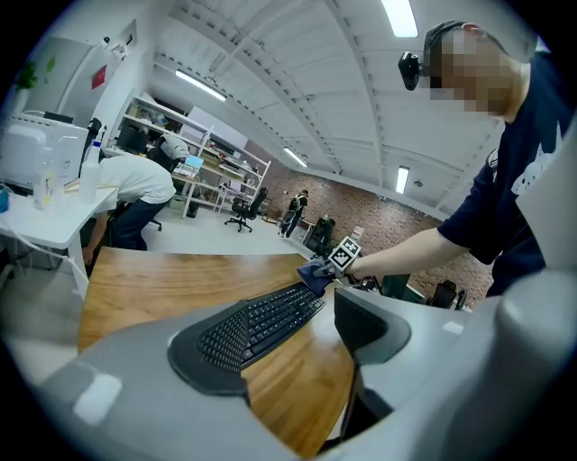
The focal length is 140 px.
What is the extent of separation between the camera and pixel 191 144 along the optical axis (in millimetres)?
2366

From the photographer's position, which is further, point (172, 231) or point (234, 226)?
point (234, 226)

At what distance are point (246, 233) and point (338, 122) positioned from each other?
3.028m

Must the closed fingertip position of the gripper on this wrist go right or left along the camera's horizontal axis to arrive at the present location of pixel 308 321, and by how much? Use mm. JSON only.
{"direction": "right", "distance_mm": 52}

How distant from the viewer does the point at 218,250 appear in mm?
1818

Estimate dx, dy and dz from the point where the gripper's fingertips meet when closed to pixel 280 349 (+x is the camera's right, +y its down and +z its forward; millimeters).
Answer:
(-27, 228, 137)

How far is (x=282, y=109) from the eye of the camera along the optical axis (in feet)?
8.087

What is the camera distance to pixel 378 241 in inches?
134.87

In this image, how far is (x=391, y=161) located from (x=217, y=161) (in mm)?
4048

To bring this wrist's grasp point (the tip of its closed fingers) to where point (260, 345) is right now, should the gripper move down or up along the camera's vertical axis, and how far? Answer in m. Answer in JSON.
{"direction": "down", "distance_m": 0.197}

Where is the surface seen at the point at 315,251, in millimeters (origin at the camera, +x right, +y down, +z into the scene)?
(770, 754, 3980)

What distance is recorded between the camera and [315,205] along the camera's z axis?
15.654ft

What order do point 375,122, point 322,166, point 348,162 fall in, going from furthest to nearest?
1. point 322,166
2. point 348,162
3. point 375,122

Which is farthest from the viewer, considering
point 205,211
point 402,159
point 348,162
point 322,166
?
point 322,166

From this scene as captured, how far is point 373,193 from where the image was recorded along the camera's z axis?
374.4 cm

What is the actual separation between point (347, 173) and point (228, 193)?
3.875 meters

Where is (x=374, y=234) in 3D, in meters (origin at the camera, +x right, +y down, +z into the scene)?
(2.435, 0.233, 3.521)

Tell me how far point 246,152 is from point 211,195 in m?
1.540

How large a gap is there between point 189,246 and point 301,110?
314.7 cm

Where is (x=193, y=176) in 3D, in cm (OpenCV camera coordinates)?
(-174.2, -91.9, 209.9)

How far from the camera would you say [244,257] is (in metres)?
0.588

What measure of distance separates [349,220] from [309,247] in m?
1.497

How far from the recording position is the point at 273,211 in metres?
5.704

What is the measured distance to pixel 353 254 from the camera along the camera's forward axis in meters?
0.396

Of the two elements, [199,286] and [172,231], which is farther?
[172,231]

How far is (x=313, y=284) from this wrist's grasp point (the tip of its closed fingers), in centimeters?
44.6

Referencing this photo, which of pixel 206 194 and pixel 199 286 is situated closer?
pixel 199 286
